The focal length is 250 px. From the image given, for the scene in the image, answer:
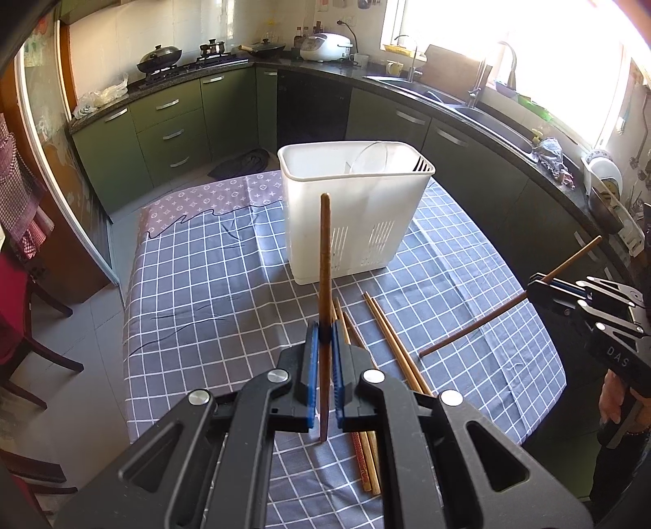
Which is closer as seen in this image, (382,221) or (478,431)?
(478,431)

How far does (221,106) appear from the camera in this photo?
1.337m

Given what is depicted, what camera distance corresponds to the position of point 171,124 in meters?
1.183

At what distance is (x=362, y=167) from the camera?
9.99 inches

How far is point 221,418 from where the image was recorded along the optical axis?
0.210 ft

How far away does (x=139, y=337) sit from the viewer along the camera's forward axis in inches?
9.52

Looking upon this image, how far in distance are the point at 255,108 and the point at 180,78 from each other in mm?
645

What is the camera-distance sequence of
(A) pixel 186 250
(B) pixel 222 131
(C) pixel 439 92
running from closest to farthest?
(A) pixel 186 250 < (C) pixel 439 92 < (B) pixel 222 131

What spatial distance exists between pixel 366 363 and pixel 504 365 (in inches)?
11.86

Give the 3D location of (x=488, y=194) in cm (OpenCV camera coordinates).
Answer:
(57.7, -25.1, 71.2)

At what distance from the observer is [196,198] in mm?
403

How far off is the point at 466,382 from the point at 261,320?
0.260 metres

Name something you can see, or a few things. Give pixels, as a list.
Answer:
- brown chopstick (324, 261)

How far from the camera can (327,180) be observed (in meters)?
0.189

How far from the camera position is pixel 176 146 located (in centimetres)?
132.2

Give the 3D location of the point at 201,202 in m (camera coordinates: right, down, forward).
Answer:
(-0.216, -0.114, 0.397)

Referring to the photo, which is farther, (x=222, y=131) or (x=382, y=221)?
(x=222, y=131)

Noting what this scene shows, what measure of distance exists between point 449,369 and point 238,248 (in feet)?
1.049
